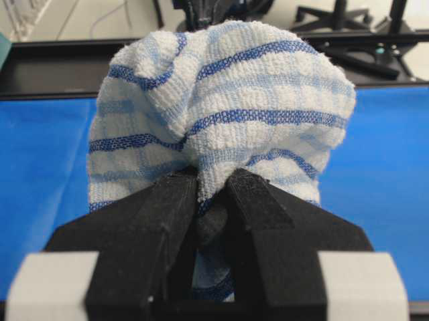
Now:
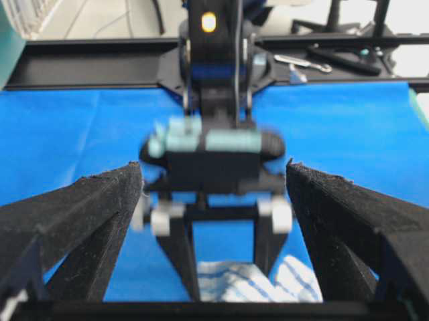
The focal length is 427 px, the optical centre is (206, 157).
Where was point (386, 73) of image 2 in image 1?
[405, 76]
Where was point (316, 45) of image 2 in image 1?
[327, 43]
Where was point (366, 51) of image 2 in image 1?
[382, 50]
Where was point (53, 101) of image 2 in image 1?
[41, 113]
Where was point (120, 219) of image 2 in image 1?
on the gripper
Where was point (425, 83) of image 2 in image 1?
out of view
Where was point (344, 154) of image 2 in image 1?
[362, 173]
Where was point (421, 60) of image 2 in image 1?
out of view
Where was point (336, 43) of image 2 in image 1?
[348, 41]
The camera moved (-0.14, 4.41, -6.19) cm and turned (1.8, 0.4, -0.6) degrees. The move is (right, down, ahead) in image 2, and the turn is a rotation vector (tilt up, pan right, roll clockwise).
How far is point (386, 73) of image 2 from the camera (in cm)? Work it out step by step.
Match in image 1: (405, 76)
Lens distortion: small
Without the rotation = (405, 76) rotated by (-1.8, -0.4, 0.6) degrees = (401, 92)
Parallax in y = 92 − 73 = 19 px
Pixels from centre = 92 − 157 = -65 px
Depth = (focal length × move down − pixels from centre × move ahead) / parallax = (427 × 4.41 − (-65) × (-6.19)) / 19 = (1883.07 − 402.35) / 19 = 1480.72 / 19 = 77.9 cm
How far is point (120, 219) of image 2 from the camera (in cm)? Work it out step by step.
Match in image 1: it moves with the camera, so can't triangulate
Depth ≈ 14.5 cm
